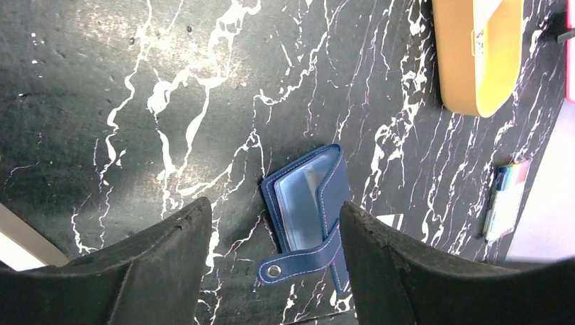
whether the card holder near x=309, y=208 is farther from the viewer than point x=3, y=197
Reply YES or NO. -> YES
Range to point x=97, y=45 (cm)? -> 16 cm
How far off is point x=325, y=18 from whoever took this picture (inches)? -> 9 in
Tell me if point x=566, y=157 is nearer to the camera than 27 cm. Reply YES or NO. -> NO
